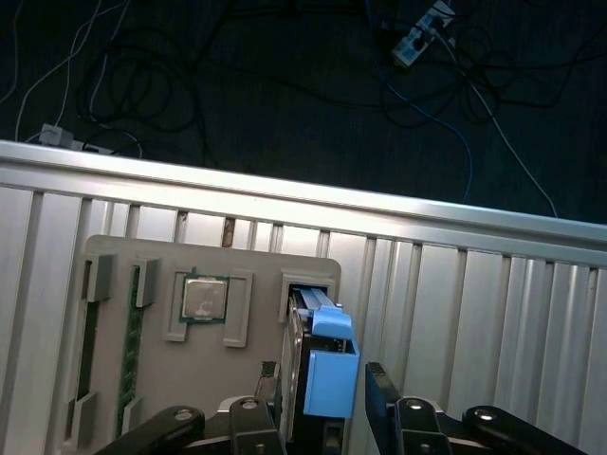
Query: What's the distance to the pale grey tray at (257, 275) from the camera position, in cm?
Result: 30.3
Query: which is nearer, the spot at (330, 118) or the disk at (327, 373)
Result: disk at (327, 373)
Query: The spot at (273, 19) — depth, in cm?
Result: 114.4
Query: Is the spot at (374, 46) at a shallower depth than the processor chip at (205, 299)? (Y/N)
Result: N
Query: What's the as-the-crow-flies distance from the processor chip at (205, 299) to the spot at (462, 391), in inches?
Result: 9.0
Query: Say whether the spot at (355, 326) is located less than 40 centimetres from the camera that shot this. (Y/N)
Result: Y
